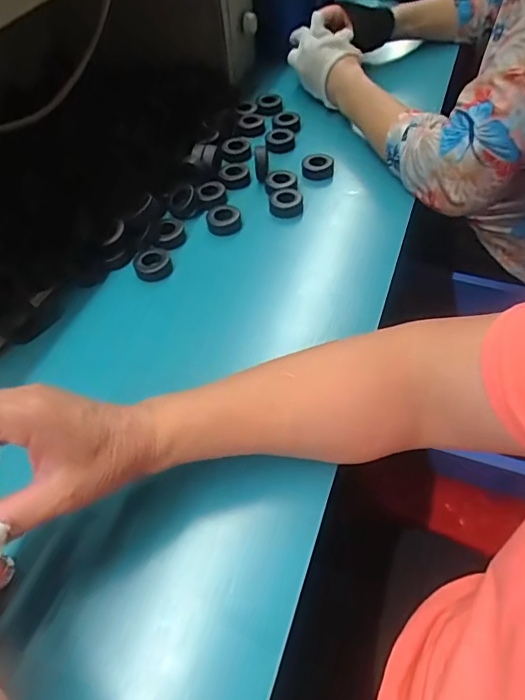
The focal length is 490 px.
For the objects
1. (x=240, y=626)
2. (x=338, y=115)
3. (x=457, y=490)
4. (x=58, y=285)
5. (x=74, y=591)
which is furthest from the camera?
(x=338, y=115)

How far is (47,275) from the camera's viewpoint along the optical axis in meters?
0.483

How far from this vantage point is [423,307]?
0.766 meters

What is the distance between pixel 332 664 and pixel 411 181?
0.521 meters

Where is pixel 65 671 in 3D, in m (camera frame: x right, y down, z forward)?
(-0.126, 0.206, 0.317)

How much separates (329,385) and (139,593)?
200 mm

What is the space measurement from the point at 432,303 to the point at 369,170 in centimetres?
24.9

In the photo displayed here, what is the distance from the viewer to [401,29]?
101.8 cm

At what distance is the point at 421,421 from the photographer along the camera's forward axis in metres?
0.320

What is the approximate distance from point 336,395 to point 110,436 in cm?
14.3

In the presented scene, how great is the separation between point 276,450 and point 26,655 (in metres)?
0.203

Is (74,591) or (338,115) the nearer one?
(74,591)

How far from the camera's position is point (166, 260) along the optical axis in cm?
51.0

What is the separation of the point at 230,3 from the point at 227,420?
78.2 centimetres

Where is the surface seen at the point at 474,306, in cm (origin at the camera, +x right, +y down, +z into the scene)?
(32.3, -6.7, 75.2)

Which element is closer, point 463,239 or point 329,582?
point 329,582

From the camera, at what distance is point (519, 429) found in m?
0.279

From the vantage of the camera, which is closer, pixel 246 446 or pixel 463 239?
pixel 246 446

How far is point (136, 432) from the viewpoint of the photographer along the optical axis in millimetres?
299

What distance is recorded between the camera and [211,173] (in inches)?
23.40

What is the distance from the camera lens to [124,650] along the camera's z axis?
333 millimetres

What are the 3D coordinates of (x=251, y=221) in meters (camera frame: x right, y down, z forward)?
(-0.013, -0.147, 0.561)

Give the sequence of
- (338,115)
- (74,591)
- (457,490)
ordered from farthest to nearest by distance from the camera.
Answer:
(338,115)
(457,490)
(74,591)
